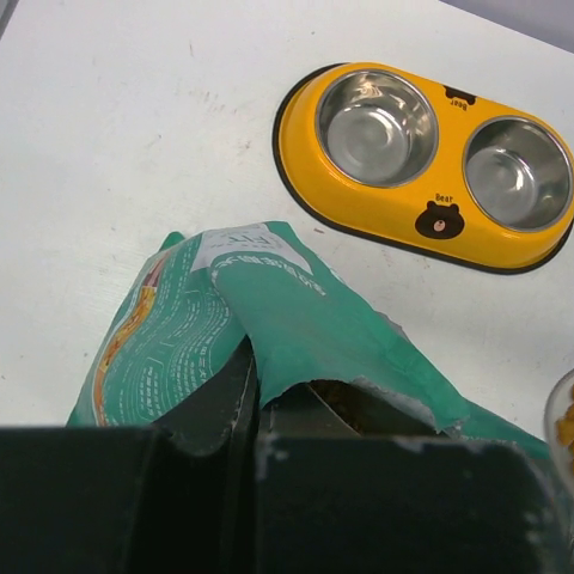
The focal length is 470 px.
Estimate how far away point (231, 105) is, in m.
0.531
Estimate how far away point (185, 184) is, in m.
0.507
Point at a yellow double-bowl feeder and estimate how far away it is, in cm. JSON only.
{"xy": [401, 160], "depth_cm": 53.7}
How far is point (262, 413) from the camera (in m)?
0.087
